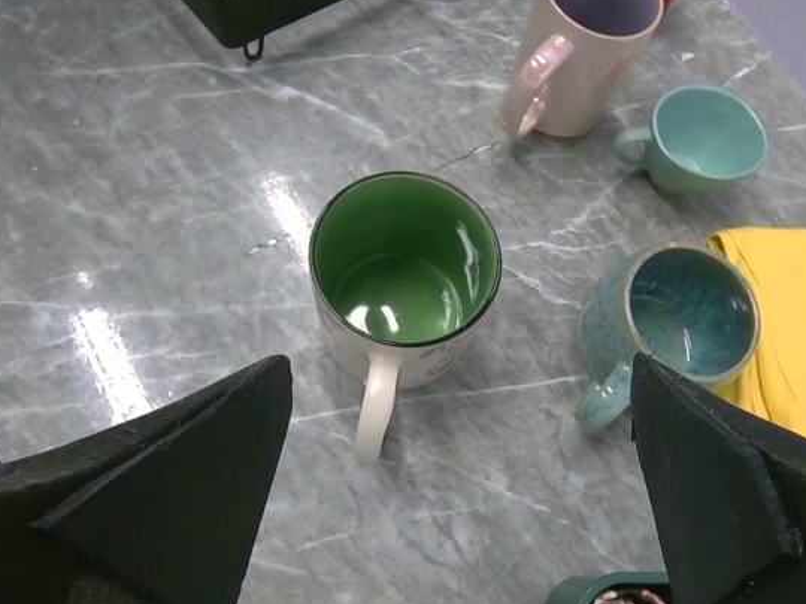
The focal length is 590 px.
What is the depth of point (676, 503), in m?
0.113
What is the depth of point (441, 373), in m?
0.384
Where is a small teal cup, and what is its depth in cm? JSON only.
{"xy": [673, 302], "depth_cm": 43.1}
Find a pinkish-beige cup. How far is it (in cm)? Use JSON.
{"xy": [597, 3], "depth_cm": 43.4}
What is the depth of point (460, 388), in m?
0.402
